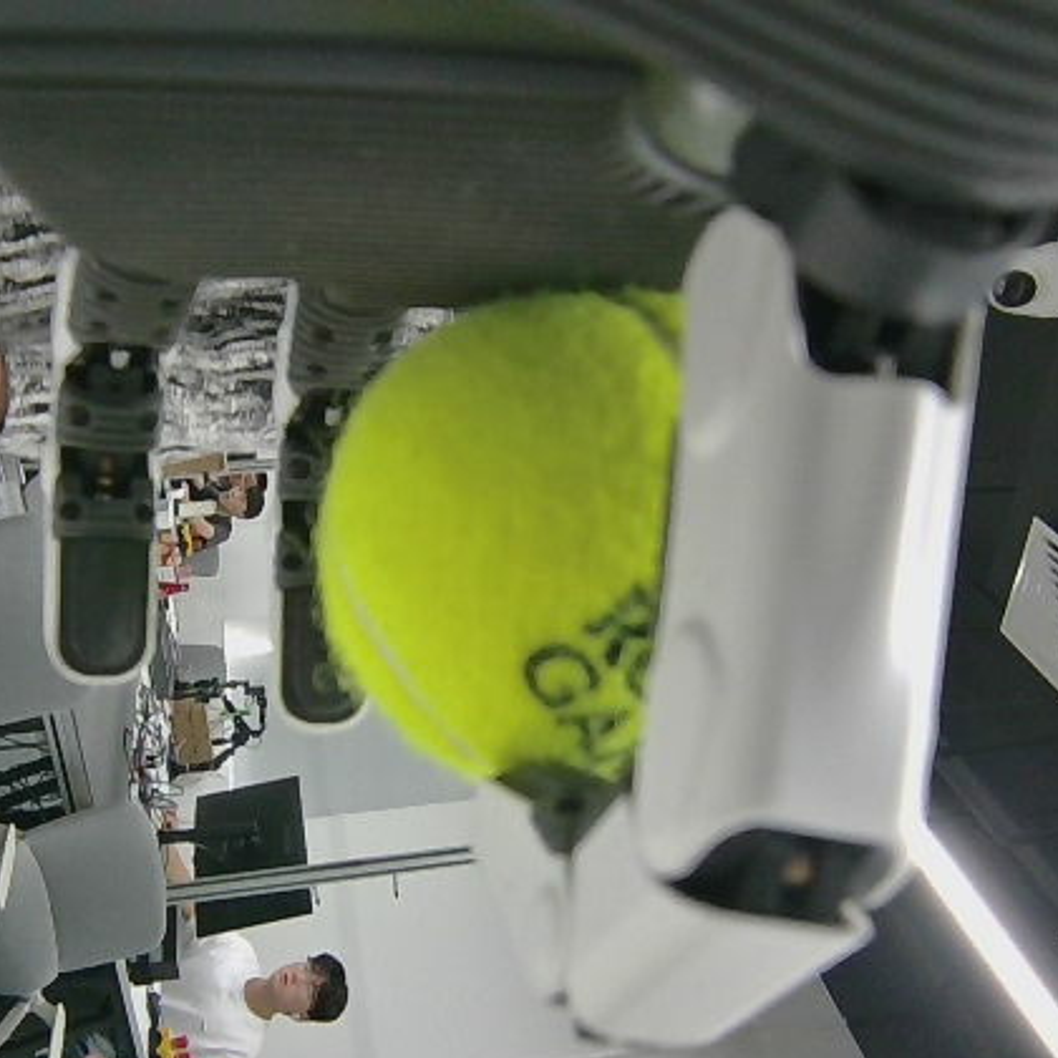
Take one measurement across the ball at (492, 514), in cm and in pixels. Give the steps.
Real span ≈ 4.1 cm
Opposite edges: (463, 771), (517, 297)
Span in the image = √((517 - 463)² + (771 - 297)²) = 477 px
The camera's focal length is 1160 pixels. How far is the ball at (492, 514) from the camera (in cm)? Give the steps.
Depth = focal length · real span / span in the image = 1160 · 4.1 / 477 = 10.0 cm
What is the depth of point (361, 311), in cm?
16.6
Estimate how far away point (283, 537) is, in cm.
20.1
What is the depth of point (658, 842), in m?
0.073
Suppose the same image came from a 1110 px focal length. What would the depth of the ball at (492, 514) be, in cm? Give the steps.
Depth = focal length · real span / span in the image = 1110 · 4.1 / 477 = 9.5 cm
